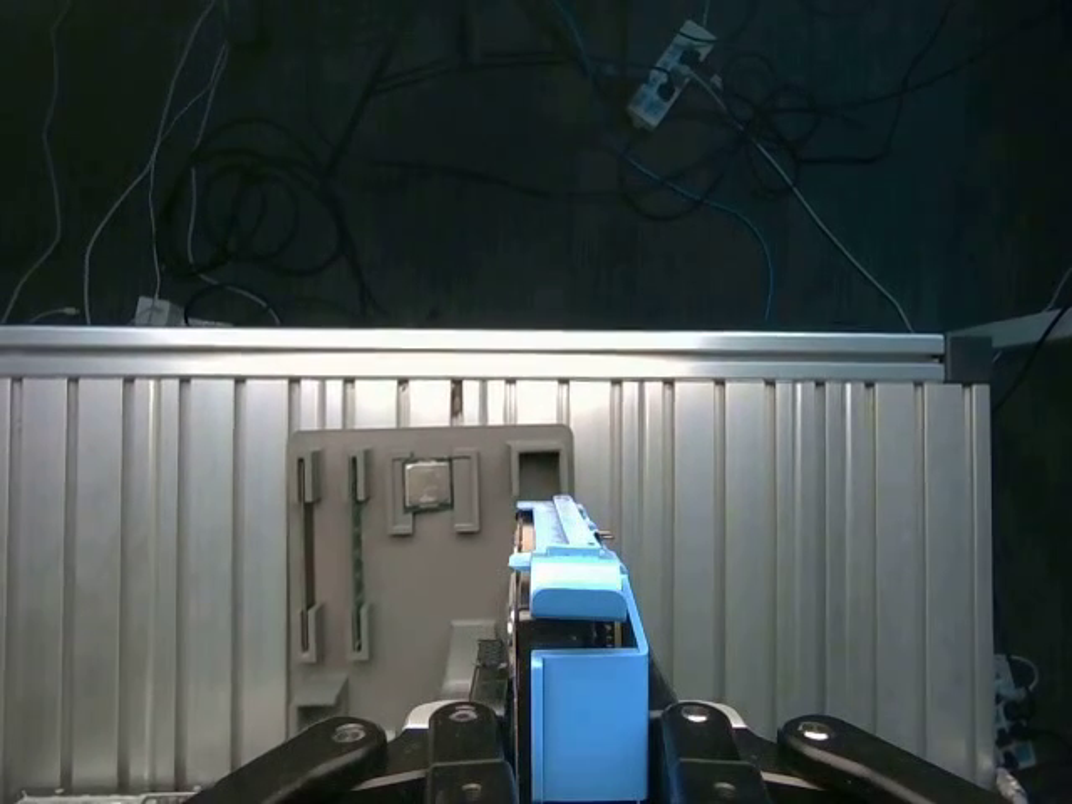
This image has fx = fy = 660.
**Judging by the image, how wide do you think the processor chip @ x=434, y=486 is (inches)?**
1.3 in

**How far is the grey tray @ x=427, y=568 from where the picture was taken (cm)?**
48.1 cm

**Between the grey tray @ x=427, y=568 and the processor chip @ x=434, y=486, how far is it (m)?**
0.061 m

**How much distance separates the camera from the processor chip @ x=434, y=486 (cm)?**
47.7 cm

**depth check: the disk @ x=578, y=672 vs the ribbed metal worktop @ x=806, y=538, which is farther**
The ribbed metal worktop

